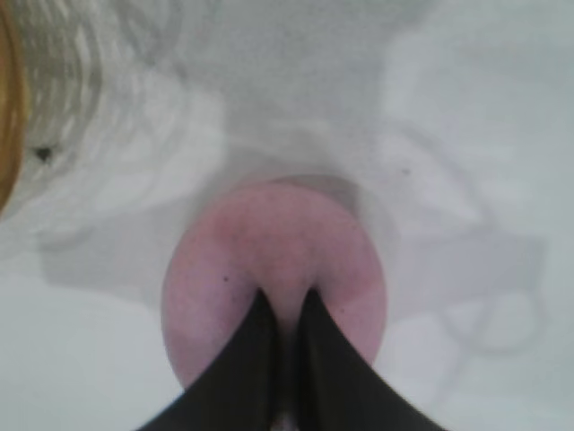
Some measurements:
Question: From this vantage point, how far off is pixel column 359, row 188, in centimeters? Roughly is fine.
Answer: Close to 16cm.

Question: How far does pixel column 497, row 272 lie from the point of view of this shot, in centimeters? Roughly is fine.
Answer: Roughly 17cm from the viewpoint.

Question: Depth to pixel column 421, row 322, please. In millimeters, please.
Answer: Estimated at 177mm.

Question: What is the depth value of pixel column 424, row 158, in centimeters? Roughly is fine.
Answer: It's roughly 16cm from the lens.

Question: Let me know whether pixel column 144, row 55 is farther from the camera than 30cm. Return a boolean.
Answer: False

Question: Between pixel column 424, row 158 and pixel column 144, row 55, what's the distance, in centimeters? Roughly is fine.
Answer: It comes to 10cm.

